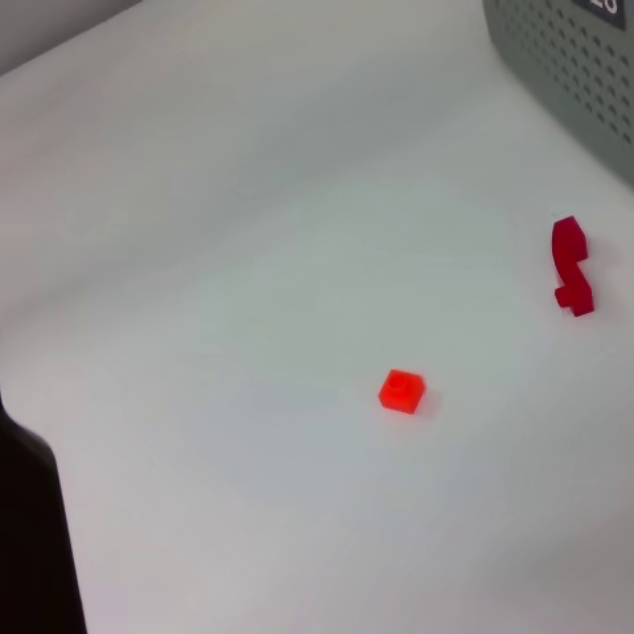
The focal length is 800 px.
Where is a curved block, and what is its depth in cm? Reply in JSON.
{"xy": [568, 267], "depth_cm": 36.7}
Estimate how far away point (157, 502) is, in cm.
37.8
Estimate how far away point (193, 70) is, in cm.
61.4
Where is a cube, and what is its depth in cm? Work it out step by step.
Pixel: (402, 390)
Opposite edges: (382, 386), (422, 396)
Apparent span = √((422 − 382)² + (396 − 386)²) = 41 px
Physical span ≈ 1.8 cm
Depth = focal length × physical span ÷ apparent span = 800 × 1.8 ÷ 41 = 35.1 cm
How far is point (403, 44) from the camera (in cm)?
54.2
